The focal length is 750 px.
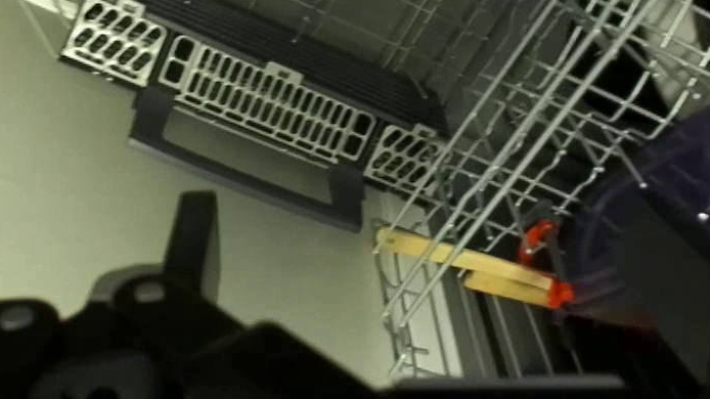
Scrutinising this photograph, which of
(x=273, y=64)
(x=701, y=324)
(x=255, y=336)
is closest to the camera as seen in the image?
(x=255, y=336)

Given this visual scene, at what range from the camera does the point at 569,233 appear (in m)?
0.710

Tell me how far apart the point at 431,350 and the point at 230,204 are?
24.5 cm

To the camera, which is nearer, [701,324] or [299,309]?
[701,324]

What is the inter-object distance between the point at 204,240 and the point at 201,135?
73.7cm

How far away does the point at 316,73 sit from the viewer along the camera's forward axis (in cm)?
85.9

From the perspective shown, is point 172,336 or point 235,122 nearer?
point 172,336

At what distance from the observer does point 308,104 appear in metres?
0.861

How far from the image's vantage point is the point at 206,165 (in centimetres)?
75.1

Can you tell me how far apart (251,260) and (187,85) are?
9.19 inches

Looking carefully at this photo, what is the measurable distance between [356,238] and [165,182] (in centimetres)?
21.6

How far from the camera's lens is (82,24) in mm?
756

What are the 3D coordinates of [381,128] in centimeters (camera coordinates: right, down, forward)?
(2.9, -8.5, 88.9)

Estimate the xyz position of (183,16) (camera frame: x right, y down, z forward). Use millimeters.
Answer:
(-188, -200, 798)

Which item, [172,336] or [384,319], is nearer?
[172,336]

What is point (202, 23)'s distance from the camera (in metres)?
0.812

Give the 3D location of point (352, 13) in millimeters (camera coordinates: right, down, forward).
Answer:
(-4, -244, 974)

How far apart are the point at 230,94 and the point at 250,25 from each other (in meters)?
0.096

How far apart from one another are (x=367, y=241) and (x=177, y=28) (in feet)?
1.023

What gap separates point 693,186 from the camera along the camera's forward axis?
0.583 m

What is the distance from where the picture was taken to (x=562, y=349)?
2.476ft

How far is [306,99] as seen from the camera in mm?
858

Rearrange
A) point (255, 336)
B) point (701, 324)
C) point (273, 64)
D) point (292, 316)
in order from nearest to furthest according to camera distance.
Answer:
point (255, 336), point (701, 324), point (292, 316), point (273, 64)
